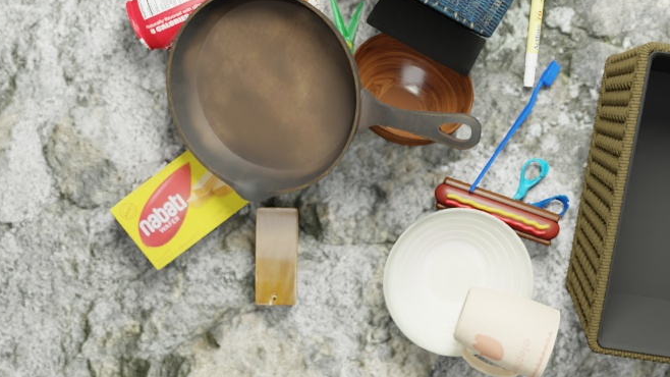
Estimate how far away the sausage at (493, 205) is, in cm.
111.1
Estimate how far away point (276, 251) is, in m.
1.091
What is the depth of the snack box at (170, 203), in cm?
109.7
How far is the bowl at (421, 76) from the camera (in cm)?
107.9
